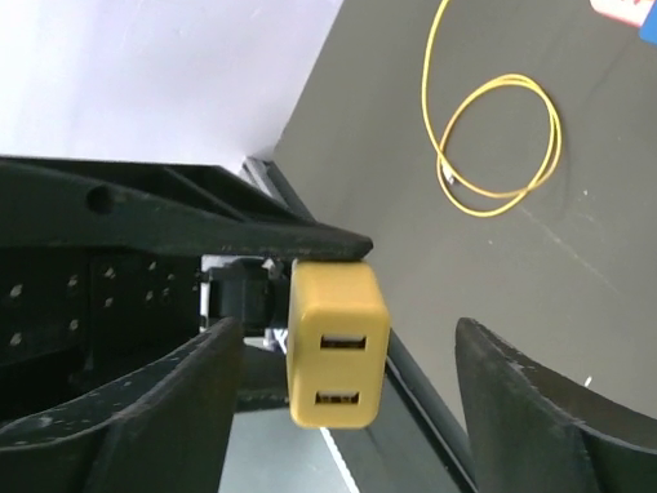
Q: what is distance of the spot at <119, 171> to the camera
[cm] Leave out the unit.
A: 17.1
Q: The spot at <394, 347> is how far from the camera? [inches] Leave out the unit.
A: 20.9
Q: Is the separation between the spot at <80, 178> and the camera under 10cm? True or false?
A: False.
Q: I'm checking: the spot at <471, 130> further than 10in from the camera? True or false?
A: True.
